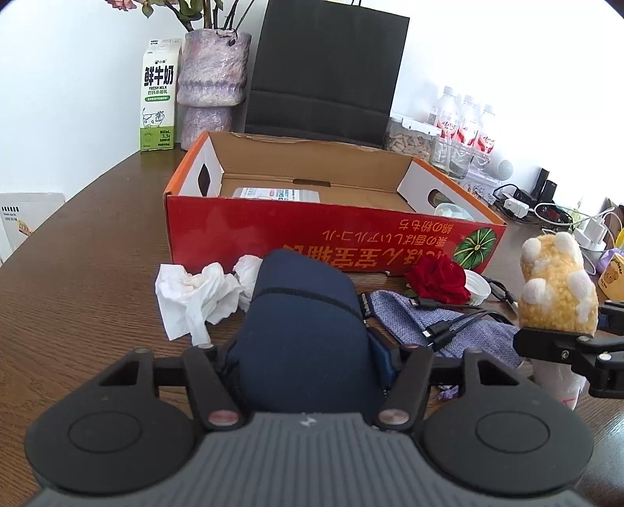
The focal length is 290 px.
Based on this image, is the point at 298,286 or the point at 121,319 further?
the point at 121,319

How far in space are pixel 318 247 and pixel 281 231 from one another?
0.110 feet

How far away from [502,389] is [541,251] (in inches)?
6.27

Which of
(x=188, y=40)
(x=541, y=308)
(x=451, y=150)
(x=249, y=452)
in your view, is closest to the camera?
(x=249, y=452)

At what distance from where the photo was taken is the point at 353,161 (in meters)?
0.425

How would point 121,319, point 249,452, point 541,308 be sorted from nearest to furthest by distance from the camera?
point 249,452, point 541,308, point 121,319

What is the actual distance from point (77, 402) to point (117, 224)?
0.275m

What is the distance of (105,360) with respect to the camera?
14.5 centimetres

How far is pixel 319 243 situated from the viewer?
226 mm

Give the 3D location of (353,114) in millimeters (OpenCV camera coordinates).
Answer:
(80, -264, 474)

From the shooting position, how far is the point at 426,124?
0.492 metres

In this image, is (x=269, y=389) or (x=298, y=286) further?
(x=298, y=286)

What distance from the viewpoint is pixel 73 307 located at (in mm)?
170

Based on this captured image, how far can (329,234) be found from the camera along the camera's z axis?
0.223 meters

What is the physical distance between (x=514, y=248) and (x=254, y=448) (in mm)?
506

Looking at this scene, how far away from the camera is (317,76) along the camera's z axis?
1.426 feet

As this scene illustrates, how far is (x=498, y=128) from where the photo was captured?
57.9cm

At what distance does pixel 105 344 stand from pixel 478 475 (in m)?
0.206

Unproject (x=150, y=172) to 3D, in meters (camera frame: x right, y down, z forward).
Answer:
(-0.253, -0.142, 0.399)

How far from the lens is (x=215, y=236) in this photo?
20.5cm

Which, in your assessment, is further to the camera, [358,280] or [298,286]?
[358,280]

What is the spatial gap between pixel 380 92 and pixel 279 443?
536mm

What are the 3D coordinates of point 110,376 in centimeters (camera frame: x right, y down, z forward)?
(-6.1, 3.5, 6.8)
